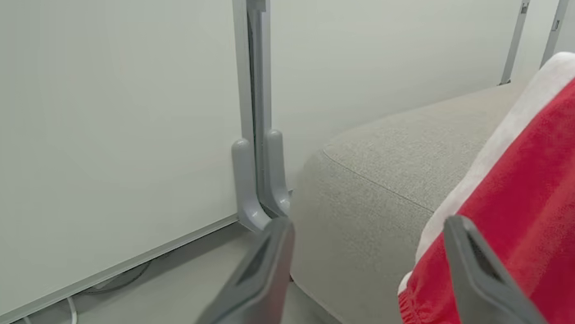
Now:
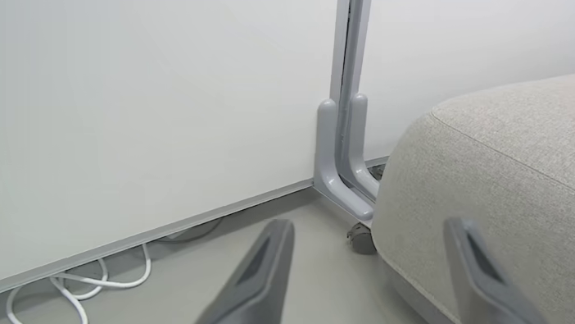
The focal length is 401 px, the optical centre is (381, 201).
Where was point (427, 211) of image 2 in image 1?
[323, 239]
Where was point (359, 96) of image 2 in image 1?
[273, 132]
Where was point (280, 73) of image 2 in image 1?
[186, 121]
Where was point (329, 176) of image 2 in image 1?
[252, 210]
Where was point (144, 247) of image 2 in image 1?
[70, 300]
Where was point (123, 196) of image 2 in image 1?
[38, 255]
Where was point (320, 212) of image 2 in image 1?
[249, 245]
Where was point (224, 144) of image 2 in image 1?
[138, 194]
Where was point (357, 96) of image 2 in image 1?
[271, 132]
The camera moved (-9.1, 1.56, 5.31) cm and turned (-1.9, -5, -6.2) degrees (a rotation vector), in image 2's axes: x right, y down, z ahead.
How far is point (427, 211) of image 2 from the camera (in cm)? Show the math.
Match in image 1: (323, 239)
Lens distortion: small
With the camera's turn undone = (323, 239) rotated by (1.9, 5, 6.2) degrees = (355, 221)
Parallax in x = 355 - 427 = -72 px
Pixels from centre = 355 - 381 = -26 px
Depth = (focal length * move right - pixels from centre * move ahead) / parallax = (401 * (-9.1) - (-26) * 5.31) / (-72) = (-3649.1 - (-138.06)) / (-72) = -3511.04 / (-72) = 48.8 cm
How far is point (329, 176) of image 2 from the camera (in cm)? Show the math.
Match in image 1: (252, 210)
Lens distortion: small
With the camera's turn undone = (252, 210) rotated by (1.9, 5, 6.2) degrees = (290, 185)
Parallax in x = 290 - 329 = -39 px
Pixels from centre = 290 - 381 = -91 px
Depth = (focal length * move right - pixels from centre * move ahead) / parallax = (401 * (-9.1) - (-91) * 5.31) / (-39) = (-3649.1 - (-483.21)) / (-39) = -3165.89 / (-39) = 81.2 cm
